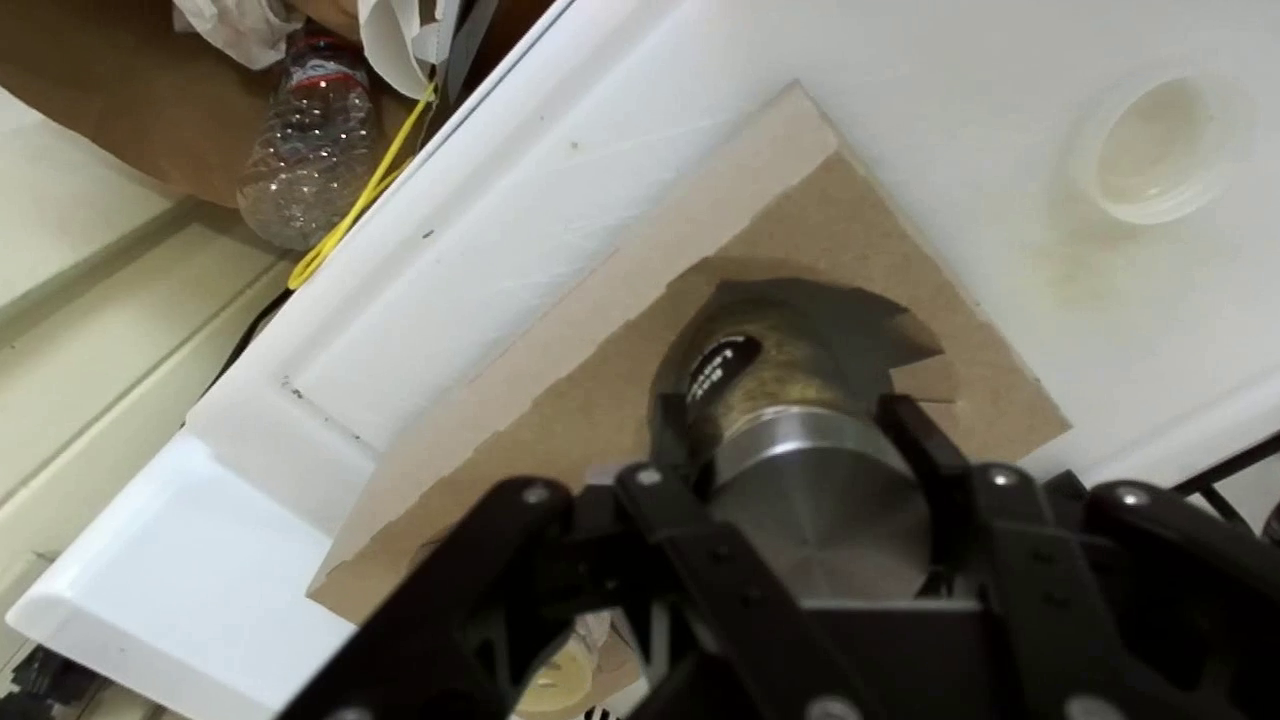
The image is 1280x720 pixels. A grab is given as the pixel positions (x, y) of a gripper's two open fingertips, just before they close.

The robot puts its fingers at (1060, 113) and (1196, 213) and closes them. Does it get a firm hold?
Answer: Yes

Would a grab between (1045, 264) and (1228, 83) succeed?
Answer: No

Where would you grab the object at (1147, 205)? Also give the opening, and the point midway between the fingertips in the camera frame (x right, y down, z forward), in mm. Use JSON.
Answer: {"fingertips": [[1066, 231], [1178, 127]], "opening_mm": 41, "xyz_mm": [152, -58, 235]}

